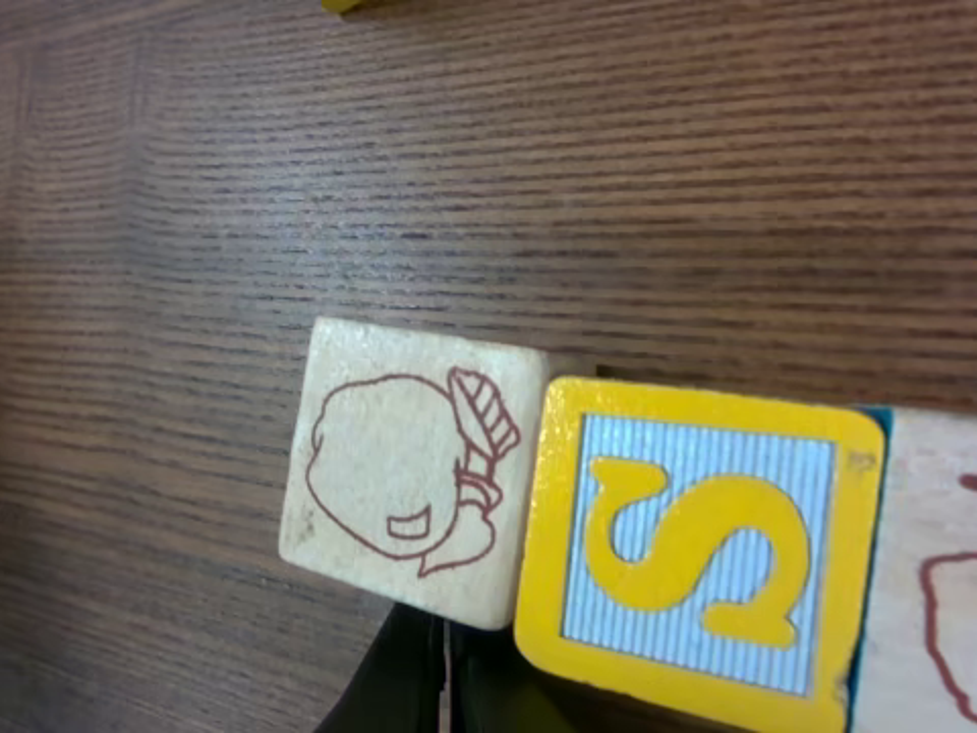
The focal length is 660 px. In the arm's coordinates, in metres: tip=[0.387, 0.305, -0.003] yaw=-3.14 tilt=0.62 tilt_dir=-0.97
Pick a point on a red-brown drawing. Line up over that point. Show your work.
Red-brown drawing: pixel (410, 473)
Where the gripper would land: (463, 593)
Gap right in the image ≈ 0.005 m, ignoring height (the point only appears left of the landing spot because of the viewpoint)
Gap up in the image ≈ 0.021 m
Image right, in the arm's axes = (cos(yaw), sin(yaw)) = (cos(-3.14), sin(-3.14)) = (-1.000, -0.002)
Image up, in the arm's axes = (-sin(yaw), cos(yaw)) = (0.002, -1.000)
Move = gap right · image right + gap up · image up = 0.005 · (-1.000, -0.002) + 0.021 · (0.002, -1.000) = (-0.005, -0.021) m
New position = tip + move = (0.387, 0.305) + (-0.005, -0.021) = (0.382, 0.284) m
Distance to move = √((-0.005)² + (-0.021)²) = 0.022 m
Lined up before the move (within 0.02 m)? 0.022 ≥ 0.02, so no
